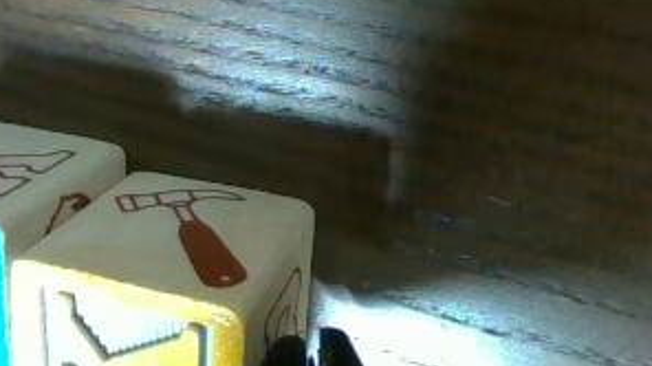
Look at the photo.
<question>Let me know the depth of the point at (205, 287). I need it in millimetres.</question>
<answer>approximately 81 mm</answer>
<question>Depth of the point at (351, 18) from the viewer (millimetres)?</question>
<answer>approximately 92 mm</answer>
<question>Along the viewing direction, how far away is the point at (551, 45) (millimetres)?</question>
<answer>approximately 88 mm</answer>
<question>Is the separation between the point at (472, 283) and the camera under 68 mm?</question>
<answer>no</answer>
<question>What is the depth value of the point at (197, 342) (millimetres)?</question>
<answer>approximately 80 mm</answer>
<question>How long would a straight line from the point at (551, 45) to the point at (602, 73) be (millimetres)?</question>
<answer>approximately 7 mm</answer>
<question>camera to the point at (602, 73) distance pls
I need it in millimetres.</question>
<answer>approximately 88 mm</answer>
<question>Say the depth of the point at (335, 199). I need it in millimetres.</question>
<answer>approximately 102 mm</answer>
